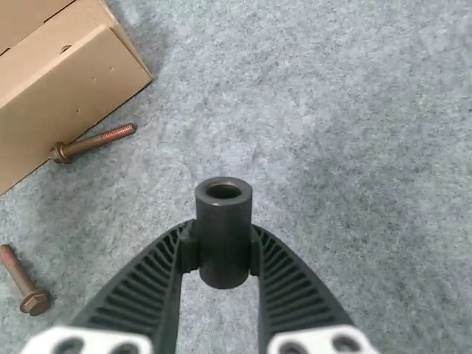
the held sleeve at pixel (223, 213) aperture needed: 2 centimetres.
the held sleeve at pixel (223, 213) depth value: 11 centimetres.
